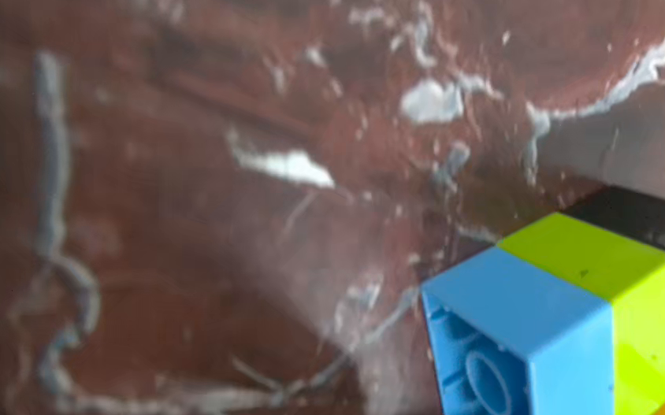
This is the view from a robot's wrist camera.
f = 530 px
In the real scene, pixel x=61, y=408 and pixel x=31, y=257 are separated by 2.1 centimeters, point to point.
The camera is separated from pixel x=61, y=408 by 8.2 centimeters.
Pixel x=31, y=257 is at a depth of 7.7 centimeters.
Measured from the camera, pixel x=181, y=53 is 7.8 centimeters away.
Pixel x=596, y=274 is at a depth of 8.8 centimeters.
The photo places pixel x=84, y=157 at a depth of 7.6 centimeters.
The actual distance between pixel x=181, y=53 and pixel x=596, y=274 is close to 7.4 centimeters.
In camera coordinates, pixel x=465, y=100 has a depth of 9.7 centimeters.
